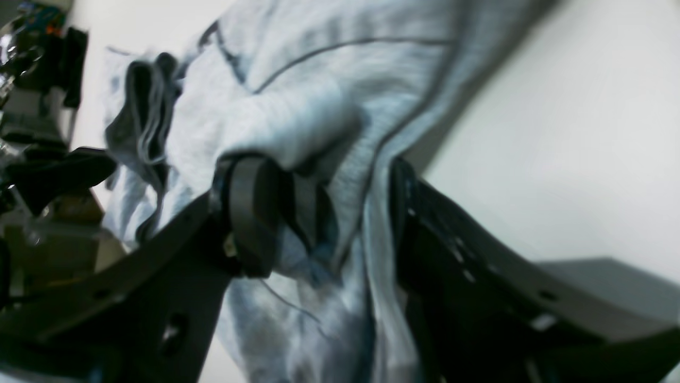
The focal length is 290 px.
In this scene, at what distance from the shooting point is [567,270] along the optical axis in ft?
0.313

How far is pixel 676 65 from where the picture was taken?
8.1cm
